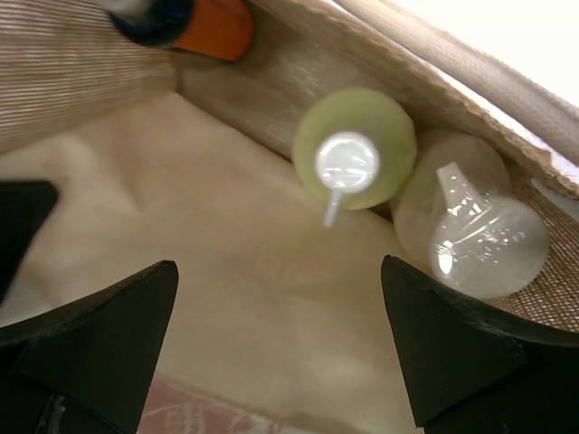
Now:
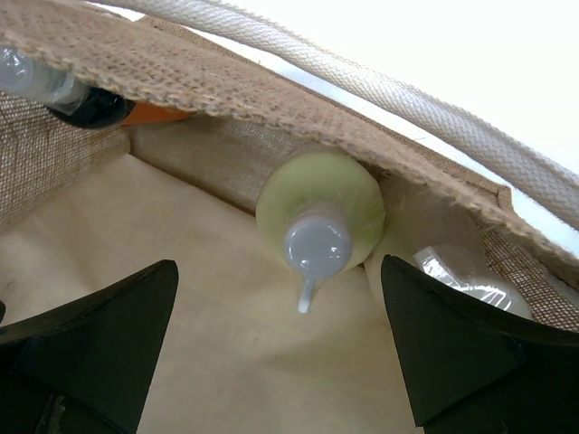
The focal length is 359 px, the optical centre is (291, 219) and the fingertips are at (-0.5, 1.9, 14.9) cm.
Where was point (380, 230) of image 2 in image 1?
[410, 166]
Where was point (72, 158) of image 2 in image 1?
[127, 76]
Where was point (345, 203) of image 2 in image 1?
[378, 134]
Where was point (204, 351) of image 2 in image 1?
[232, 271]
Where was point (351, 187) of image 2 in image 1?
[385, 118]
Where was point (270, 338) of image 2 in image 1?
[296, 270]
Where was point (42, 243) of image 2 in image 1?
[95, 149]
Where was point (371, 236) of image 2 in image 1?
[400, 170]
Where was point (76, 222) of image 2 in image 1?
[126, 142]
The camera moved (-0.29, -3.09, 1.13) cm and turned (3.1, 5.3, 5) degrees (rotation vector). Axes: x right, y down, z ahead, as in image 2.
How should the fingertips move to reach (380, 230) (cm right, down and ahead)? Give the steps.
Same point in image 1: (410, 166)
Lens distortion: small
Without the rotation = (410, 166) rotated by (-3.1, -5.3, -5) degrees = (369, 178)
Disparity in y = 178 − 230 = -52 px
Pixels from centre = 178 − 219 = -41 px
Depth = (focal length × move down − pixels from centre × move ahead) ÷ disparity = (359 × (-3.09) − (-41) × 1.13) ÷ (-52) = (-1109.31 − (-46.33)) ÷ (-52) = -1062.98 ÷ (-52) = 20.4 cm
Right of the camera = (x − centre x) × depth ÷ focal length = (380 − 291) × 20.4 ÷ 359 = 5.1 cm
Down from the camera = (y − centre y) × depth ÷ focal length = (230 − 219) × 20.4 ÷ 359 = 0.6 cm
Offset = (right, down, depth) − fingertips = (5.1, 0.6, 20.4) − (-0.5, 1.9, 14.9) = (5.6, -1.3, 5.5) cm
Between the fingers? no
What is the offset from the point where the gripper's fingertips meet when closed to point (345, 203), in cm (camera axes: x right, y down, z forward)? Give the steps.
Same point in image 1: (378, 134)
Lens distortion: small
Without the rotation = (378, 134) rotated by (-3.1, -5.3, -5) degrees = (336, 150)
Disparity in y = 150 − 203 = -53 px
Pixels from centre = 150 − 219 = -69 px
Depth = (focal length × move down − pixels from centre × move ahead) ÷ disparity = (359 × (-3.09) − (-69) × 1.13) ÷ (-53) = (-1109.31 − (-77.97)) ÷ (-53) = -1031.34 ÷ (-53) = 19.5 cm
Right of the camera = (x − centre x) × depth ÷ focal length = (345 − 291) × 19.5 ÷ 359 = 2.9 cm
Down from the camera = (y − centre y) × depth ÷ focal length = (203 − 219) × 19.5 ÷ 359 = -0.9 cm
Offset = (right, down, depth) − fingertips = (2.9, -0.9, 19.5) − (-0.5, 1.9, 14.9) = (3.4, -2.8, 4.6) cm
Between the fingers? no
